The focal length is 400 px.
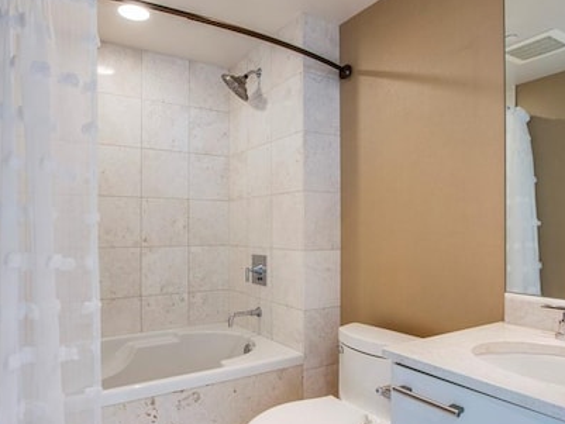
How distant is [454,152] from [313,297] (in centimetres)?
105

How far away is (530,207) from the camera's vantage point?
1479 millimetres

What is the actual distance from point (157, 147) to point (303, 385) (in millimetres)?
1811

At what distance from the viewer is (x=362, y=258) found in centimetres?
216

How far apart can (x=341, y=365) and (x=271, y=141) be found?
1.37 meters

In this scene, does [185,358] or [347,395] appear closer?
[347,395]

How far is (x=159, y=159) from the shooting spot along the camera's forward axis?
9.13ft

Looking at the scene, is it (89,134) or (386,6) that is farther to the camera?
(386,6)

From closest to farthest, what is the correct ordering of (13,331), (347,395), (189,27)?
(13,331), (347,395), (189,27)

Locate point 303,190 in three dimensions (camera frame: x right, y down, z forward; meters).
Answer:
(0.12, -0.11, 2.21)

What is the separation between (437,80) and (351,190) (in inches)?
28.2

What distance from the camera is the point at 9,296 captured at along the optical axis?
4.08 ft

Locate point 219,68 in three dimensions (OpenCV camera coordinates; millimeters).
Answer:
(-471, -1065, 3022)

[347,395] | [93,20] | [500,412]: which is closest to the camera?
[500,412]

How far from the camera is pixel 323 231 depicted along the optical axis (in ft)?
7.42

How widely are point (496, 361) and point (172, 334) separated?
6.78 feet

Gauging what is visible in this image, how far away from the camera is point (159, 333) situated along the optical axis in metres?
2.68

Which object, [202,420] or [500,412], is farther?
[202,420]

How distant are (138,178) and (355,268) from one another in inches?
61.3

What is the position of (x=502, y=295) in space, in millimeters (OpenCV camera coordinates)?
(841, 320, 1517)

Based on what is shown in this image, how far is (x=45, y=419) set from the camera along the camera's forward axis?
4.21ft

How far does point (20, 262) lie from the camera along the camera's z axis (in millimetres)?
1266

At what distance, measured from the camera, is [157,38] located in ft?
8.36
